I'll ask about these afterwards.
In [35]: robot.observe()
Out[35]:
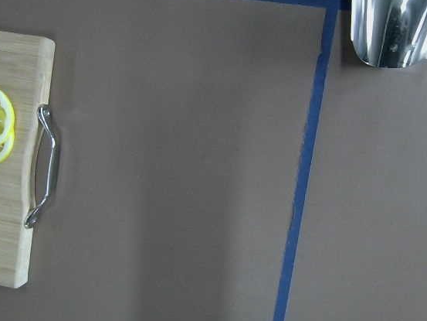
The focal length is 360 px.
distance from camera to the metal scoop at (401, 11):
28.2 centimeters
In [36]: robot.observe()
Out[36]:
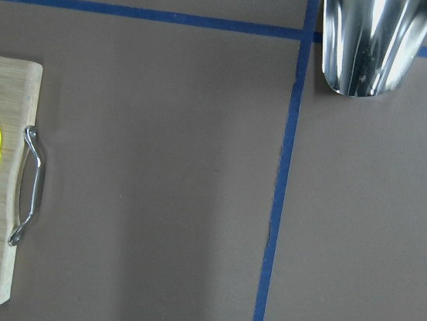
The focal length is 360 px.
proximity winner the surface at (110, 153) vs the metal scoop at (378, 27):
The metal scoop at (378, 27)
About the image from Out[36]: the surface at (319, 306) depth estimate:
34.5 centimeters
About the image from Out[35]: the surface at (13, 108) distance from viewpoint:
33.5 centimeters
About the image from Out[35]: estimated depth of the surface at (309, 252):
32.8 centimeters
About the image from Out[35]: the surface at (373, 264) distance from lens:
32.2 centimeters
